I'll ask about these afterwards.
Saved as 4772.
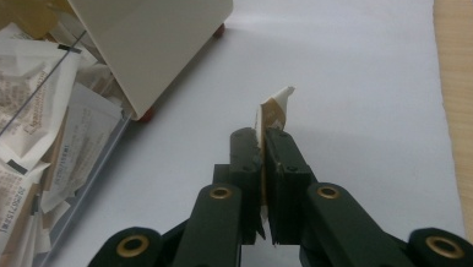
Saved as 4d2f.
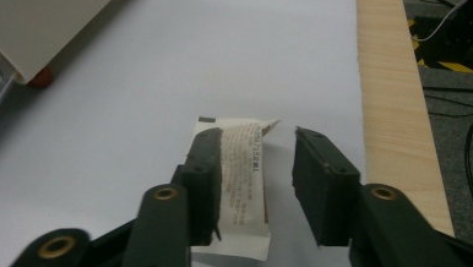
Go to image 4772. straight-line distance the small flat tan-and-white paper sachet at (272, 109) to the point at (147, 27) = 4.1 in
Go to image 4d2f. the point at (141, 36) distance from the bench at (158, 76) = 1.9 in
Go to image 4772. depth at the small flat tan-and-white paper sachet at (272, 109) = 4.5 in
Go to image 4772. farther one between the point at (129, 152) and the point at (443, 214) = the point at (129, 152)
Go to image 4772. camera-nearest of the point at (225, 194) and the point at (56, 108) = the point at (225, 194)
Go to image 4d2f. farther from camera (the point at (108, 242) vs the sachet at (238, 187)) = the sachet at (238, 187)
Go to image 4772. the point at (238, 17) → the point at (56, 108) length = 8.4 in
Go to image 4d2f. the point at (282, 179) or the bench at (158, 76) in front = the point at (282, 179)
